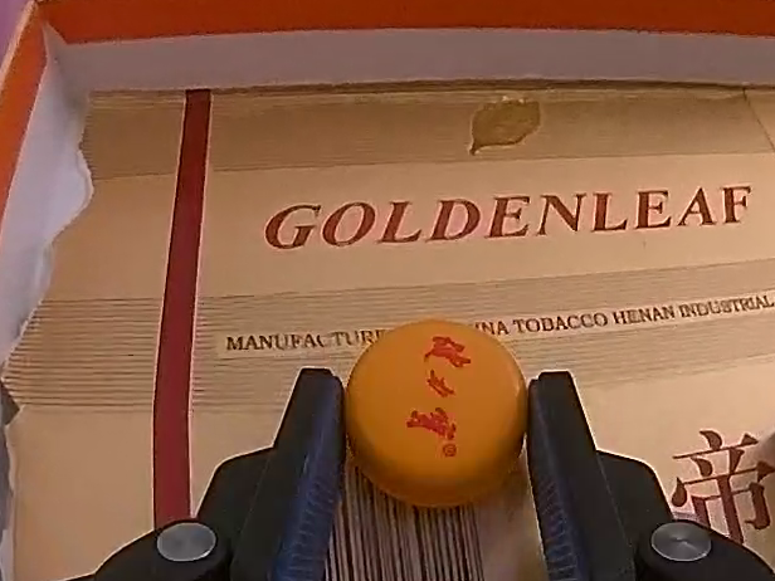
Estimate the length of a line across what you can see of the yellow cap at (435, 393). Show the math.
Physical size ≈ 3.1 cm
Edge pixels: (435, 318), (435, 508)
Size in pixels = 508 − 318 = 190 px
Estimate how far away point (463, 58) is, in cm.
18.8
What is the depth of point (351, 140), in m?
0.179
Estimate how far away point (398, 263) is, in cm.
15.8
